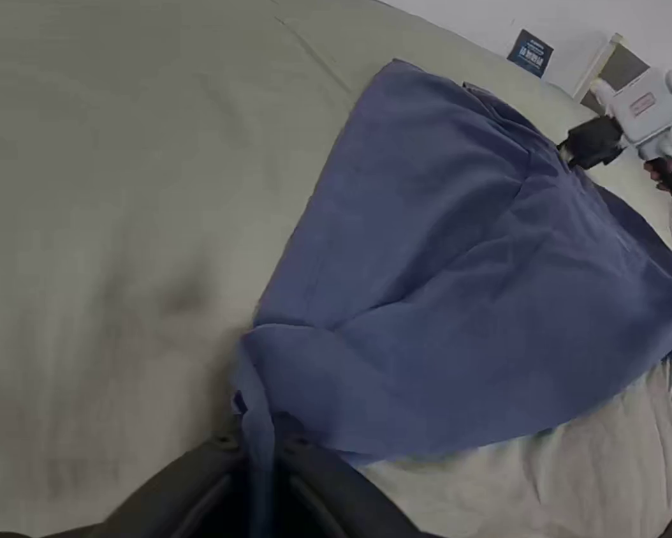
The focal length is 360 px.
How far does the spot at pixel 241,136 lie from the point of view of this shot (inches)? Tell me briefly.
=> Estimated at 8.7 inches.
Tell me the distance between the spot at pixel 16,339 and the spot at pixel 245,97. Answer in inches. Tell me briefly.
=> About 8.9 inches apart.
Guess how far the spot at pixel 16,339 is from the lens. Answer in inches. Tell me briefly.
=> Maybe 4.2 inches.
